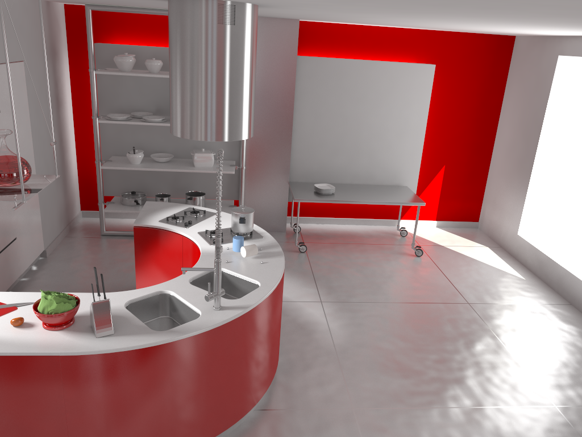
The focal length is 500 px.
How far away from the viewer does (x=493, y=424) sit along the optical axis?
135 inches

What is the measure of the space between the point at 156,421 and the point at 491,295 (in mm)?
3799

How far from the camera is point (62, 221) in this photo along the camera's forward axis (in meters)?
5.94

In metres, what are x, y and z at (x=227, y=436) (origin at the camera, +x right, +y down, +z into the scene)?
(-0.40, 1.38, 3.19)

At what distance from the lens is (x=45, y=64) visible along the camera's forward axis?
8.12 ft

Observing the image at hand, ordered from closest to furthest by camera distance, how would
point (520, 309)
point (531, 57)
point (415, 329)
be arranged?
point (415, 329)
point (520, 309)
point (531, 57)

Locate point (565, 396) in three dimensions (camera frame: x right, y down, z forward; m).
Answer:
(2.06, 1.33, 3.78)

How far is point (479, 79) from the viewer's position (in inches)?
257

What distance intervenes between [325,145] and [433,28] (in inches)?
71.4

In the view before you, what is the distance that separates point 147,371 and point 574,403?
10.1 ft

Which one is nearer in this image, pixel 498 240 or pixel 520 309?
pixel 520 309

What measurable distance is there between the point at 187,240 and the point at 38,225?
2186mm

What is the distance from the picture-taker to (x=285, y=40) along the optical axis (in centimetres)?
579

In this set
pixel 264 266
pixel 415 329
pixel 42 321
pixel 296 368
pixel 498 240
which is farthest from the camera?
pixel 498 240

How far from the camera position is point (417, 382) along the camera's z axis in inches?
151

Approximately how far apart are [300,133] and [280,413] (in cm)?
370

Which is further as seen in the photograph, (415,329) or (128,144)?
(128,144)

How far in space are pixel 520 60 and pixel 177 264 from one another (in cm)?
492

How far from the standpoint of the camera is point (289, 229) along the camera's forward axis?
22.1 feet

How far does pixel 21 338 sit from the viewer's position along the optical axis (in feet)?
8.37

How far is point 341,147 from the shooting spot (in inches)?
250

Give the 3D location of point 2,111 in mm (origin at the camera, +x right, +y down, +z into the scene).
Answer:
(-2500, -924, 4368)
